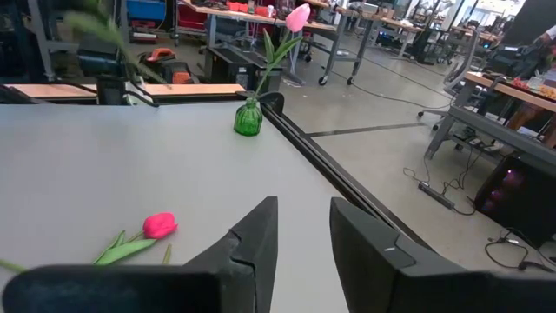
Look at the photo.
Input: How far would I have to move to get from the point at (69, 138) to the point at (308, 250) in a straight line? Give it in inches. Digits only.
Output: 19.1
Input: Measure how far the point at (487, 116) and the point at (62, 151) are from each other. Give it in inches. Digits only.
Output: 118.4
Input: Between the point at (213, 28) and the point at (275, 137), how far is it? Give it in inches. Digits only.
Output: 116.4
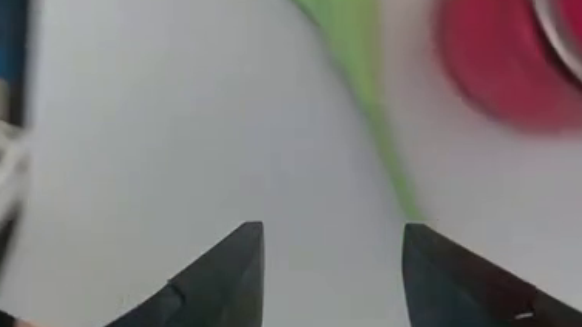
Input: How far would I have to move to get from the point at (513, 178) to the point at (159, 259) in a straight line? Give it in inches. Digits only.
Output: 5.5
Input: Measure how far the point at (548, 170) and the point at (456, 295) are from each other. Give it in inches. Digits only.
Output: 4.0
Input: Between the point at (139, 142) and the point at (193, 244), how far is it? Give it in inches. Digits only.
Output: 1.8
